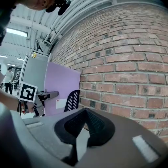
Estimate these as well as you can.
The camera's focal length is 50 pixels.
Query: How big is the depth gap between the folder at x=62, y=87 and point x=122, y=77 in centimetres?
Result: roughly 6.9 centimetres
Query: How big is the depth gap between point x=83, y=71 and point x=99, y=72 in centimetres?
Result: roughly 8.7 centimetres
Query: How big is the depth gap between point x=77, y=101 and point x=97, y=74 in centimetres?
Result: roughly 5.9 centimetres
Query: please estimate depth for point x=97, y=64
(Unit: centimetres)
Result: roughly 32.1 centimetres
